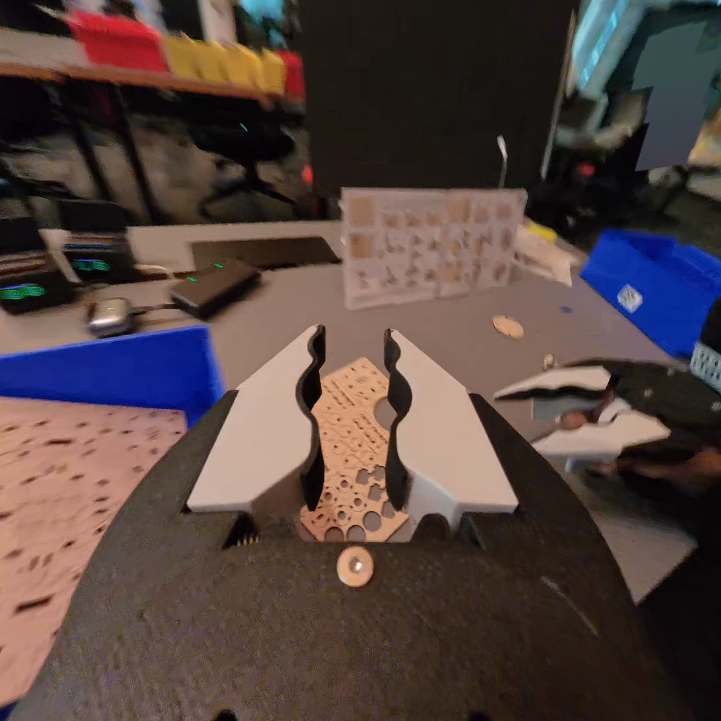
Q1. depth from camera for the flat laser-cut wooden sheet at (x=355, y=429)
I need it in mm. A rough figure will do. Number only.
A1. 343

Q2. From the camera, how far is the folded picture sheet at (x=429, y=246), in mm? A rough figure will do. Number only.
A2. 503

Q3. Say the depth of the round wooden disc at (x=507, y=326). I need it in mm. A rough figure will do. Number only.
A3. 529

